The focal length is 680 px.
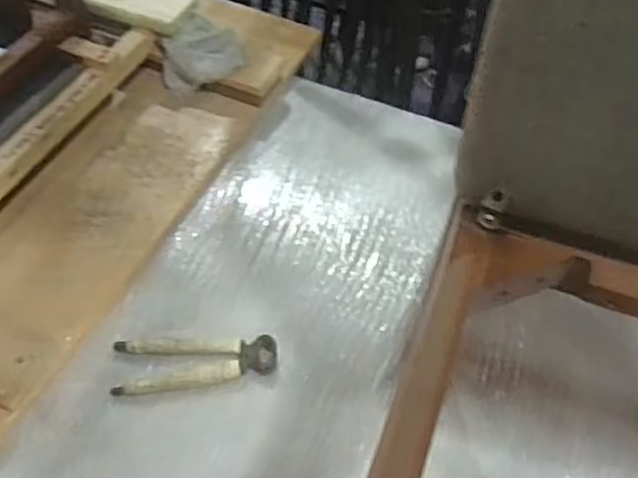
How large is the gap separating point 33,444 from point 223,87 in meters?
0.638

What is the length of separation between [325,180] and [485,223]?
592 mm

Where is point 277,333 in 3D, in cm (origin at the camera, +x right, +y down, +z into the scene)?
(-5.3, 12.2, 88.0)

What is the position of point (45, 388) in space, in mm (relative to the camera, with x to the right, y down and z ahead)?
(-316, 174, 804)

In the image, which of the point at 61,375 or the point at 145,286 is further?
the point at 145,286

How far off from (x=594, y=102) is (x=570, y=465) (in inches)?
21.11

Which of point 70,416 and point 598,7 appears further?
point 70,416

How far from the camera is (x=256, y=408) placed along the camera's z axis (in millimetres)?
816

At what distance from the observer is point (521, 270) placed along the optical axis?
0.471 m

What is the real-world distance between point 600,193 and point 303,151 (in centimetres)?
69.8

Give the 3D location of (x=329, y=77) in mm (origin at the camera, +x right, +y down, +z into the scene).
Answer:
(26, -365, 1556)

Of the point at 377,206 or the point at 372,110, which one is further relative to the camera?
the point at 372,110

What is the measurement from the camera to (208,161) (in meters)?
1.058

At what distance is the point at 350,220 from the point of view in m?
1.000

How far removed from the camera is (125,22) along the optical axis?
1.116 meters

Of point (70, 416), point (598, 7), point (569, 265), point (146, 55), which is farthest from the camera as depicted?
point (146, 55)

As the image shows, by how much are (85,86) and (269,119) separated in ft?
0.930

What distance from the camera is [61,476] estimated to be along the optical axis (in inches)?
30.01

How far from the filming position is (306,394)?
0.827 metres

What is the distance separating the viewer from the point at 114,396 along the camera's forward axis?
0.814m

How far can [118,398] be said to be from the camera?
2.664 feet

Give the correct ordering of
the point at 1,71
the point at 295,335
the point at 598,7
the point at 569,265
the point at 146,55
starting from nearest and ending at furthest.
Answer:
the point at 598,7 < the point at 569,265 < the point at 295,335 < the point at 1,71 < the point at 146,55

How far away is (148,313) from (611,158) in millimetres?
631
